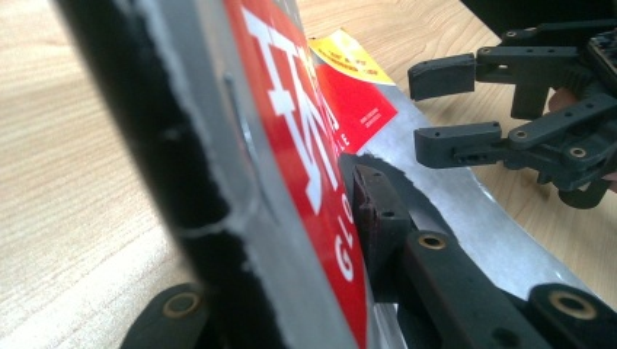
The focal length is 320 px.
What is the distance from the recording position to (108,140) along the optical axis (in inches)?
5.14

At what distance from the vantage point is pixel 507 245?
0.614 ft

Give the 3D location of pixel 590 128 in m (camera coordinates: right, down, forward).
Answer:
(0.128, -0.021, 0.143)

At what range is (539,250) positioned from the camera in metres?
0.195

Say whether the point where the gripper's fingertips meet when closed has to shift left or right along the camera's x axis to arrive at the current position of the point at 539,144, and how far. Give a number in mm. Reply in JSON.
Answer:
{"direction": "right", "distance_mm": 97}

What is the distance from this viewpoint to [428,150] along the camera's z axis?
0.162m

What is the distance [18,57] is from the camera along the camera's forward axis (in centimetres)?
13.2

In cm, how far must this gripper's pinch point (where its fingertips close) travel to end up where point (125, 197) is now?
8.2

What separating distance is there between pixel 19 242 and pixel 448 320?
0.427 ft

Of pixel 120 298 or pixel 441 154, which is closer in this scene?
pixel 120 298

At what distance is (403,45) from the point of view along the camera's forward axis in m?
0.262

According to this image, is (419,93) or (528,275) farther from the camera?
(419,93)

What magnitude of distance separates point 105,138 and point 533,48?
22.8 cm

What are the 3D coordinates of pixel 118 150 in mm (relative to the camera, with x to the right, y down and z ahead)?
(-79, -10, 130)

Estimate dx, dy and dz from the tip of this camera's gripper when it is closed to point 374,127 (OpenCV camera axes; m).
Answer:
(0.030, -0.036, 0.075)

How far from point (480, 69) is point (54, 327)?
0.238m

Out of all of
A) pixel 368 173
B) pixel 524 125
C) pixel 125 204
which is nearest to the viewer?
pixel 368 173

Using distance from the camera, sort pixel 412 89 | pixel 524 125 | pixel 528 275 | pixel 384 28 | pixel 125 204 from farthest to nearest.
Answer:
pixel 384 28, pixel 412 89, pixel 528 275, pixel 524 125, pixel 125 204

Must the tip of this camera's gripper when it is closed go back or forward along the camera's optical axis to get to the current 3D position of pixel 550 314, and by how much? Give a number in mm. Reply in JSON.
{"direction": "back", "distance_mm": 62}

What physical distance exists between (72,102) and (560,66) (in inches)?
9.60

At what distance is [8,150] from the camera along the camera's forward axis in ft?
0.378

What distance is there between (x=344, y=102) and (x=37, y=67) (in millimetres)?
146

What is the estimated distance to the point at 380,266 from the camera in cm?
8.3

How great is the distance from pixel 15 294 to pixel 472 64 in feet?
0.780

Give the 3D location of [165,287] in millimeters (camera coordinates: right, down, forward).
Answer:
(-52, 41, 114)

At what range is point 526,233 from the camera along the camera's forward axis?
200 mm

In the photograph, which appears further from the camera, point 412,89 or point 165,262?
point 412,89
